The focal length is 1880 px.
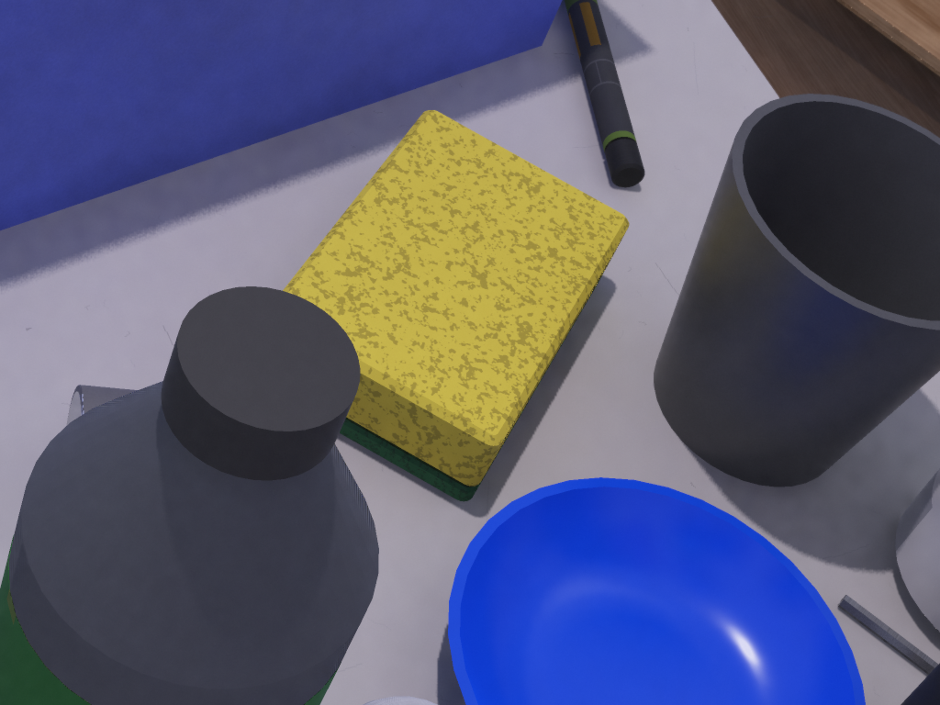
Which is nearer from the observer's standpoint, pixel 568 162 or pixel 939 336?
pixel 939 336

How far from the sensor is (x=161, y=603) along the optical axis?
310 millimetres

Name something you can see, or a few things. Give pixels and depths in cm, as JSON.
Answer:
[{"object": "bottle", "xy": [198, 526], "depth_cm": 30.6}, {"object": "sponge", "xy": [455, 296], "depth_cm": 51.6}]

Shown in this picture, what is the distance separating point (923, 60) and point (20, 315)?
1655mm

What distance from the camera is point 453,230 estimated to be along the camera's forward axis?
53.2 cm

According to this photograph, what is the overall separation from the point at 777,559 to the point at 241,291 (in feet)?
0.77

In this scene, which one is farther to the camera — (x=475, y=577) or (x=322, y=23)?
(x=322, y=23)

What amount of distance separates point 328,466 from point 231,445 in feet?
0.09

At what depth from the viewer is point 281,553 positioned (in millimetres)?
312

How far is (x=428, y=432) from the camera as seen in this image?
0.49 meters

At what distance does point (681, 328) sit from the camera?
0.53m

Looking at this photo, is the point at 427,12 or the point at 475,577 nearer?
the point at 475,577

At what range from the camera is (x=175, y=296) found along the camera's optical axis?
521 mm

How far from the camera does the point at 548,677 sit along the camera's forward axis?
473mm

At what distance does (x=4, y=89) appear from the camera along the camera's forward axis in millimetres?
473

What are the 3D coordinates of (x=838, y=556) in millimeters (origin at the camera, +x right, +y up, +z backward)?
(105, -58, -537)

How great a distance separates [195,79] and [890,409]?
0.21 meters

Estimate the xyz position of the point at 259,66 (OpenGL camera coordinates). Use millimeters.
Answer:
(-61, 82, -542)
